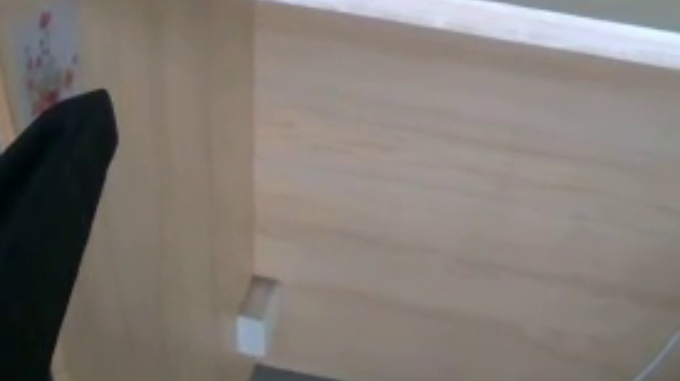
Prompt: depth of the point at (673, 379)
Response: 109.4 cm

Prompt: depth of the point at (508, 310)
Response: 109.4 cm

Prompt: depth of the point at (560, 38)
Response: 36.1 cm

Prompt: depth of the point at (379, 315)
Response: 115.7 cm

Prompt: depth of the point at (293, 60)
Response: 89.7 cm

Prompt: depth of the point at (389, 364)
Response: 122.6 cm

